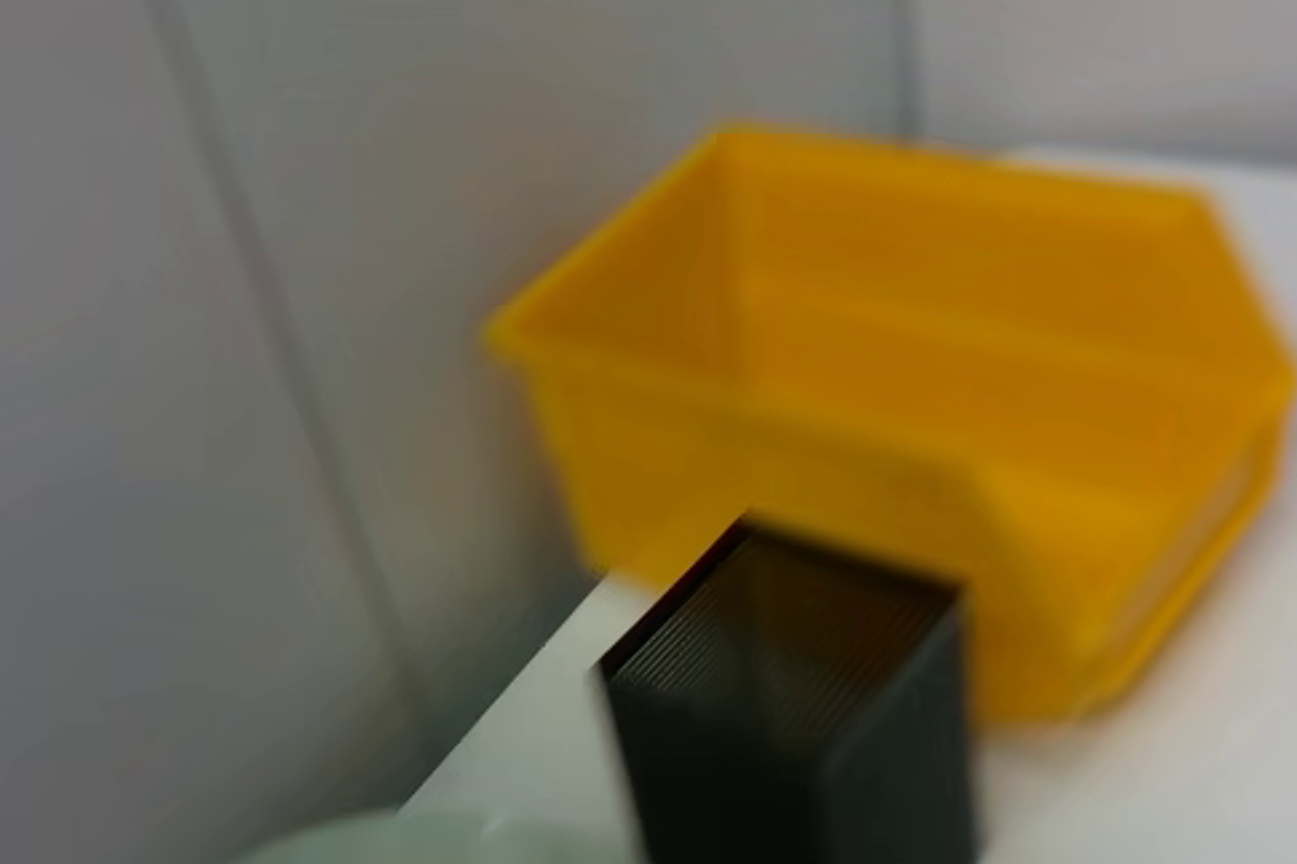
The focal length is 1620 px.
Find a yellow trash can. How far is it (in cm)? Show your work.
Position in the image: (1009, 378)
Endpoints: (571, 254), (1248, 518)
Size in the image = √((1248 - 571)² + (518 - 254)²) = 727 px
Real size ≈ 23.5 cm
Distance = focal length · real size / size in the image = 1620 · 23.5 / 727 = 52.4 cm
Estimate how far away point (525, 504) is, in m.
0.63
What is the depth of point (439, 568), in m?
0.60
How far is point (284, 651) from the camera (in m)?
0.55
